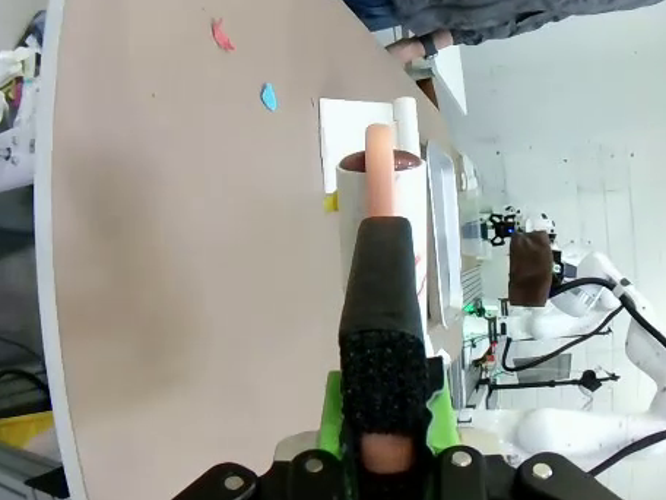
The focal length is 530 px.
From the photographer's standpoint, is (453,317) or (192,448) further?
(453,317)

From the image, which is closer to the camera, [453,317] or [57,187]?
[57,187]

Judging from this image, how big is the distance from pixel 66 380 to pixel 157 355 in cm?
7.0

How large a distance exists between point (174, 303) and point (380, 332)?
0.226 meters

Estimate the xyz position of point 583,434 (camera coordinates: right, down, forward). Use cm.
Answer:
(53.5, 40.2, 100.8)

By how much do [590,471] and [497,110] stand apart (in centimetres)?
329.3

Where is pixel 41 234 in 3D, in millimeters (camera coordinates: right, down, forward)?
(-143, -6, 233)

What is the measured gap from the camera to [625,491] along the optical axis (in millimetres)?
3411

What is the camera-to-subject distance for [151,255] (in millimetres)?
297

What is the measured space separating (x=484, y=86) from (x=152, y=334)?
155.93 inches

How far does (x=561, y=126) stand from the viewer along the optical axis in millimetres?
3598

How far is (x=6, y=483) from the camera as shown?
0.398 meters

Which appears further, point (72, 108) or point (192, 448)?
point (192, 448)

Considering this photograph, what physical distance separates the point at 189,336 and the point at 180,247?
0.056 meters

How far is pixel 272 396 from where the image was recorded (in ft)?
1.364

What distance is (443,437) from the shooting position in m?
0.118

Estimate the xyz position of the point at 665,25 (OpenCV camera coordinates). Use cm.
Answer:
(221.4, -147.7, 282.3)

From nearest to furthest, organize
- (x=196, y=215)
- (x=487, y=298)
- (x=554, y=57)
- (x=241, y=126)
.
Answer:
(x=196, y=215)
(x=241, y=126)
(x=487, y=298)
(x=554, y=57)

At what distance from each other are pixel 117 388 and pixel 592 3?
3.077 ft

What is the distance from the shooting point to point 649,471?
10.930ft

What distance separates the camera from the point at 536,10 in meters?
0.840

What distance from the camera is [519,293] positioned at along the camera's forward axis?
1.059m

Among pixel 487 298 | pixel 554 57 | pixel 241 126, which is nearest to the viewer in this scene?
pixel 241 126
